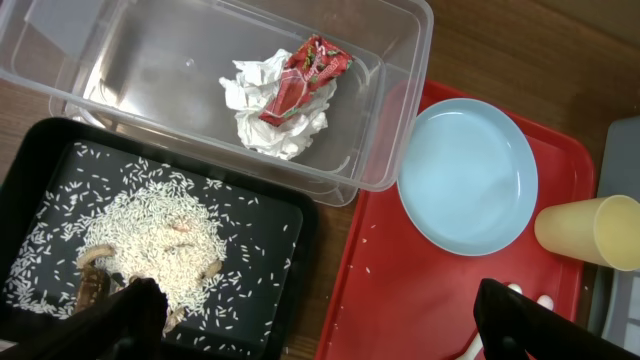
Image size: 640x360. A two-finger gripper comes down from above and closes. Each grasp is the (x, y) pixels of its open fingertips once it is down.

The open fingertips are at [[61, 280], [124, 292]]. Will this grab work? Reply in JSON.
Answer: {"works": true}

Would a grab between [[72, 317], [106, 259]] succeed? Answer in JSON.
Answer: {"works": true}

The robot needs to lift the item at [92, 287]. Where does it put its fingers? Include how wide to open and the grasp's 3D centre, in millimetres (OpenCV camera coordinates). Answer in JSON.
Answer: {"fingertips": [[69, 286], [118, 288]], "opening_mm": 42, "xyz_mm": [-211, 99, 300]}

